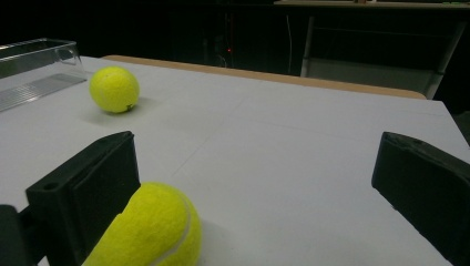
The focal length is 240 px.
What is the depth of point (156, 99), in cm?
39.0
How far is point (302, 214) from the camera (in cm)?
19.5
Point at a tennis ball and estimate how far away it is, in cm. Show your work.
Position in the image: (114, 91)
Edge pixels: (114, 67), (114, 112)
Apparent span = 112 - 67 = 45 px
True span: about 6.2 cm
Distance from the camera = focal length * true span / apparent span = 240 * 6.2 / 45 = 33.1 cm
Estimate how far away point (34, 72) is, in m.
0.39
